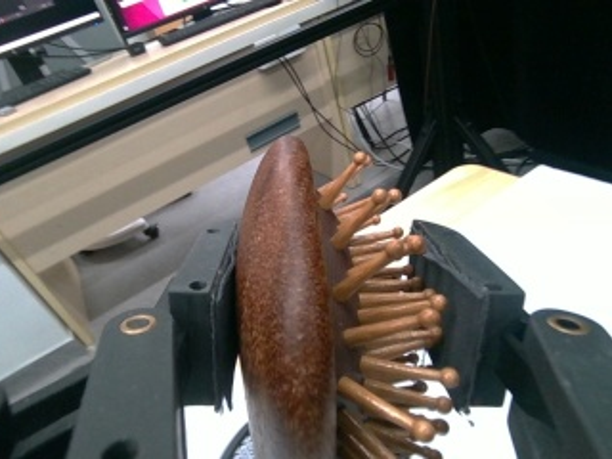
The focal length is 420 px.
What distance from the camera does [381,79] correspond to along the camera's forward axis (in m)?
1.59

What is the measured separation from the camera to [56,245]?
1216 millimetres

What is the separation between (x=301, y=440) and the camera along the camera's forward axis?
66 millimetres

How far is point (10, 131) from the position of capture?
99.0cm

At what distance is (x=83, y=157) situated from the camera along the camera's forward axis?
115.2 cm

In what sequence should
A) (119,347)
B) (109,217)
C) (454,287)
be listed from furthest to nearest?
(109,217) > (454,287) > (119,347)

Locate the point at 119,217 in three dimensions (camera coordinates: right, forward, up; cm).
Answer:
(-59.2, 128.4, 3.9)

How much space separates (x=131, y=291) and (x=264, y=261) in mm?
1650

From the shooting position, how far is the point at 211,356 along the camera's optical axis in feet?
0.25

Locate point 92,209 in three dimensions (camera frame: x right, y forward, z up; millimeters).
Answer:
(-650, 1229, 61)

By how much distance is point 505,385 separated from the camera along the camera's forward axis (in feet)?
0.25

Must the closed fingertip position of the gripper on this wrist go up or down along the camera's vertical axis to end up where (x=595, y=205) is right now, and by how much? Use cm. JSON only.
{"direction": "up", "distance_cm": 3.0}

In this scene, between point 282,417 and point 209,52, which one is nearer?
point 282,417

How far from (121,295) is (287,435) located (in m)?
1.67

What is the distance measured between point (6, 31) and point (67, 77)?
0.25 meters

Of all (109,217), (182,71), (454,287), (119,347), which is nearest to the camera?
(119,347)

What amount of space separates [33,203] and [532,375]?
4.403 feet

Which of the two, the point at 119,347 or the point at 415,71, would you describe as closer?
the point at 119,347

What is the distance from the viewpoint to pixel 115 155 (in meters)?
1.20

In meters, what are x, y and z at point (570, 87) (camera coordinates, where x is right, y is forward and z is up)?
(0.743, 1.196, 0.401)

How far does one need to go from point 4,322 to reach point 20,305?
68 mm

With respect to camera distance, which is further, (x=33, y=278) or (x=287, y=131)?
(x=287, y=131)

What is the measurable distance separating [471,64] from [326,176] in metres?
0.75

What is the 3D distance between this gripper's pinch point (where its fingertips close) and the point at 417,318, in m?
0.03

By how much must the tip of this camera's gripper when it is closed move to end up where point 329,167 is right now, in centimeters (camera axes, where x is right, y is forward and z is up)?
(9.6, 168.1, 27.5)

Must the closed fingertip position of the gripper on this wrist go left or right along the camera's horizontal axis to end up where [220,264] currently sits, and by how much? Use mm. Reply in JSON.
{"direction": "left", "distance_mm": 22}

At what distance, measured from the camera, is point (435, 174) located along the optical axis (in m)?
1.48
